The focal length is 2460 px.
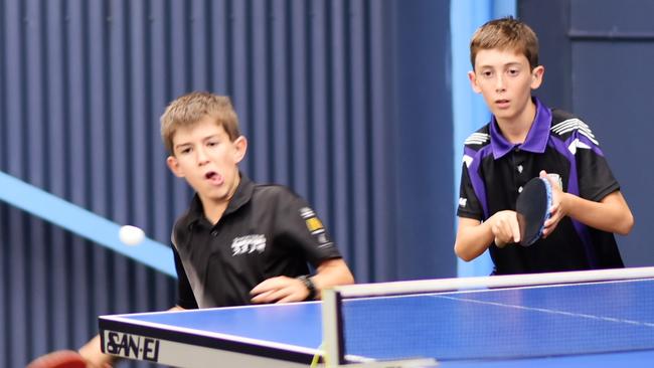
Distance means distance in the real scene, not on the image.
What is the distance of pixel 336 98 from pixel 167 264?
1154mm

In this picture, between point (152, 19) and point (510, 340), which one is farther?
point (152, 19)

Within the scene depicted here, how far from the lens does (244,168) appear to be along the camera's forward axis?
10857mm

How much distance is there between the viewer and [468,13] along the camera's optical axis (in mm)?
10798

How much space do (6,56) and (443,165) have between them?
2043 mm

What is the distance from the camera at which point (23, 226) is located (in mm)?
10484

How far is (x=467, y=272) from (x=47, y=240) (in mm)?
1859

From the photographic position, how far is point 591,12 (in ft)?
36.6

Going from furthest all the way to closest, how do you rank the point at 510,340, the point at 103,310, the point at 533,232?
1. the point at 103,310
2. the point at 533,232
3. the point at 510,340

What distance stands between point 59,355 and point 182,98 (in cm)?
183

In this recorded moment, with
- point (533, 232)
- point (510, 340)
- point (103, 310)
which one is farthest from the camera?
point (103, 310)

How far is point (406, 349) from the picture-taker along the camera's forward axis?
470cm

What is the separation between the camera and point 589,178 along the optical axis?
278 inches

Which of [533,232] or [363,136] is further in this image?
[363,136]

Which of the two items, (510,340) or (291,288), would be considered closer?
(510,340)

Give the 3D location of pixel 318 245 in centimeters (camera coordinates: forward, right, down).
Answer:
(668, -2, 17)

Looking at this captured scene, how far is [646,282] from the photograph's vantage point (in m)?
6.61

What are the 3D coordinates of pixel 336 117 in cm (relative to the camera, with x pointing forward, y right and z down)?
(1103, 4, -30)

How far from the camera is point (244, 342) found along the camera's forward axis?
16.0ft

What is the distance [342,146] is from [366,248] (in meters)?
0.49

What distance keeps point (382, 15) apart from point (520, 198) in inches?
195

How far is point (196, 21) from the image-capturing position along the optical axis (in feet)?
35.5

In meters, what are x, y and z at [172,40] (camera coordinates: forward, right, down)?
(10.78, -0.68, -0.63)
